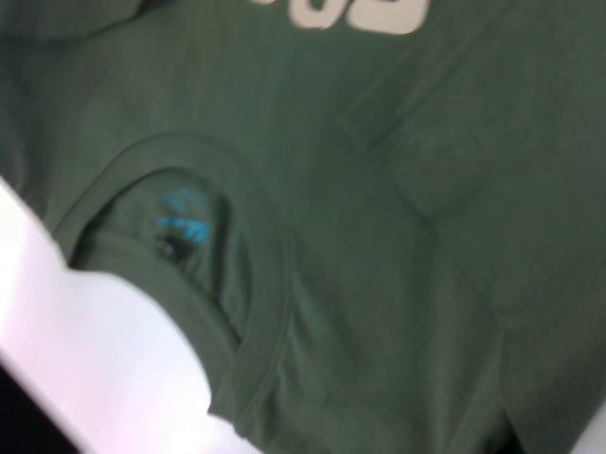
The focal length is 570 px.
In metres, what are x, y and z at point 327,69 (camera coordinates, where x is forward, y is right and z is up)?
(0.263, 0.008, 0.073)

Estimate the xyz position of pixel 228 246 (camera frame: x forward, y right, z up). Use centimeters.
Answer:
(28.8, -4.0, -0.9)

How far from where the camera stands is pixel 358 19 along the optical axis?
0.255m

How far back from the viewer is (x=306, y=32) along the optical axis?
0.271 m

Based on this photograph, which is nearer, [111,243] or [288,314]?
[288,314]

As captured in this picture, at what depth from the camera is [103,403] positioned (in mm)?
339

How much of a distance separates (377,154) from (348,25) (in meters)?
0.062

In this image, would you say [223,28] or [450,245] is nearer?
[450,245]

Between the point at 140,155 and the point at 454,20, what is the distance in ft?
0.614

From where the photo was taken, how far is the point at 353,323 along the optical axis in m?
0.244

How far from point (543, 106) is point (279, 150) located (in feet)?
0.387

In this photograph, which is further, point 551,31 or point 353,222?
point 353,222

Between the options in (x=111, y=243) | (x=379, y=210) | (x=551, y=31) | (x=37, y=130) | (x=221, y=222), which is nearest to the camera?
(x=551, y=31)

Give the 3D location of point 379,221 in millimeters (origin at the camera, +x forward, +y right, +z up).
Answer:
(241, 30, 3)

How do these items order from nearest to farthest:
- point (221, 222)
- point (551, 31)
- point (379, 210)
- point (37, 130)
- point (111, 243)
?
point (551, 31) < point (379, 210) < point (221, 222) < point (111, 243) < point (37, 130)

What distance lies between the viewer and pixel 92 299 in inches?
13.98

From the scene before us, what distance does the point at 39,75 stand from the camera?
1.293 feet

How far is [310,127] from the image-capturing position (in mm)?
265

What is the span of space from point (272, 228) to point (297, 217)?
16 millimetres

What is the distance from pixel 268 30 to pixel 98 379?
0.224 m

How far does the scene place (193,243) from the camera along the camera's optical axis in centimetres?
30.1

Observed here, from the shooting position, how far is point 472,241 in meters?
0.219

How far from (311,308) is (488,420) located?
0.085 meters
